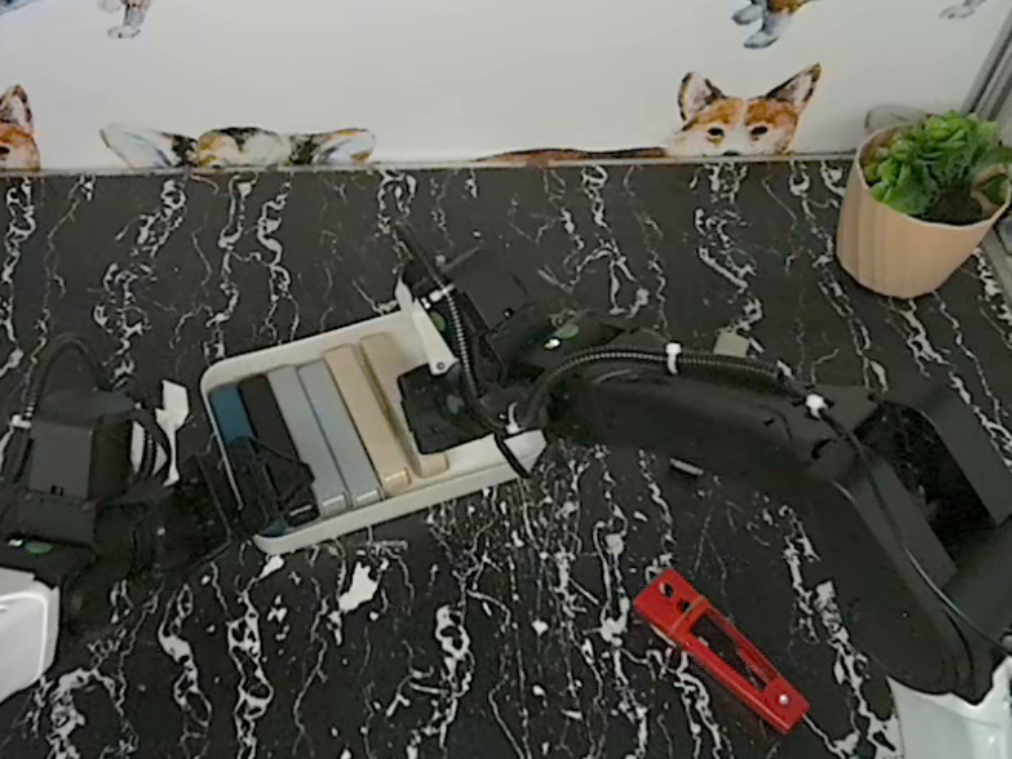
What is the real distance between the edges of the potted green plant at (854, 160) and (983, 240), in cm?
13.4
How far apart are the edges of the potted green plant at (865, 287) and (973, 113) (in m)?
0.18
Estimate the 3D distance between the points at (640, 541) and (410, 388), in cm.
25.3
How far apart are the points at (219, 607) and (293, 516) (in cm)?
9.3
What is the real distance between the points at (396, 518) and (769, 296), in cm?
44.1
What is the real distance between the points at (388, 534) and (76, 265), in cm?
43.5
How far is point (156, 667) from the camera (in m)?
0.90
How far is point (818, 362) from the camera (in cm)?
108.2
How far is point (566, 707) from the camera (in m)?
0.88
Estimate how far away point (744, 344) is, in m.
1.06
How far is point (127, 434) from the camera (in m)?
0.73
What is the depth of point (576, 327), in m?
0.73
